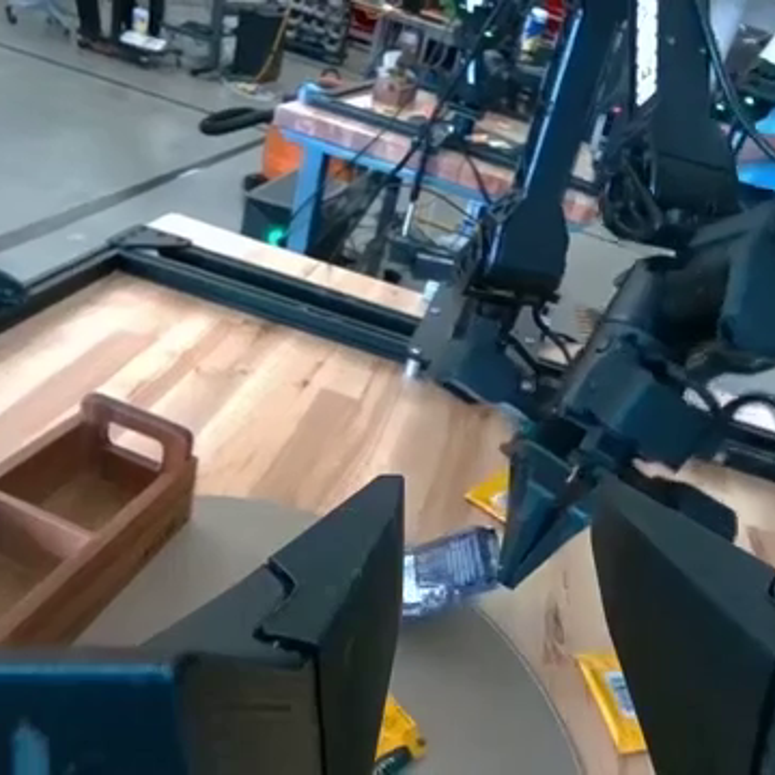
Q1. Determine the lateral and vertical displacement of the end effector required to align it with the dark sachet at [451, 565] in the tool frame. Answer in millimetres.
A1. left by 11 millimetres / down by 176 millimetres

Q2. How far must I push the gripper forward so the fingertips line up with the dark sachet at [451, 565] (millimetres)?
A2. 251 millimetres

